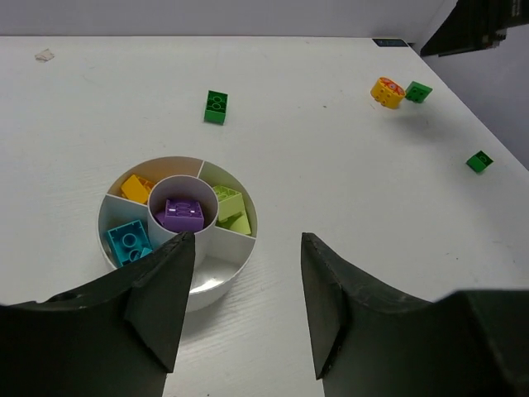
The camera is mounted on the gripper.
Drag the orange brick at pixel (x=135, y=188) horizontally toward the nearest side edge of the frame. Which of its sides is at the front, left or right?
(A) left
(B) right
(A)
Where would you grab the orange brick at pixel (x=135, y=188), its right or left side, to pull it out toward the nearest side edge of the image?
(A) left
(B) right
(A)
